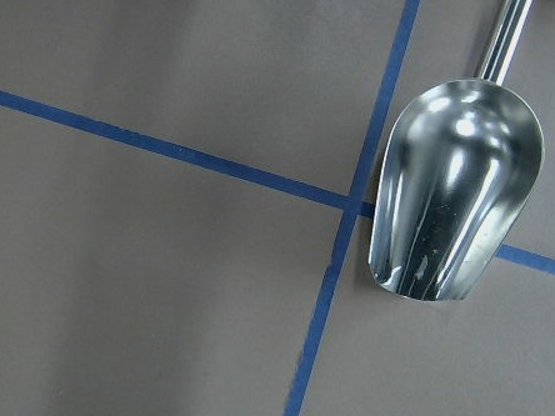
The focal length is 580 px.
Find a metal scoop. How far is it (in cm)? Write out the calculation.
Location: (464, 150)
Edges: (421, 96), (543, 152)
Size in the image = sqrt((543 - 421)^2 + (152 - 96)^2) = 134 px
Physical size ≈ 8.3 cm
Depth = focal length * physical size / size in the image = 580 * 8.3 / 134 = 35.9 cm
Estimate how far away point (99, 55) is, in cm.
41.1
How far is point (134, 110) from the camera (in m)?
0.407
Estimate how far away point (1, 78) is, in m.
0.409
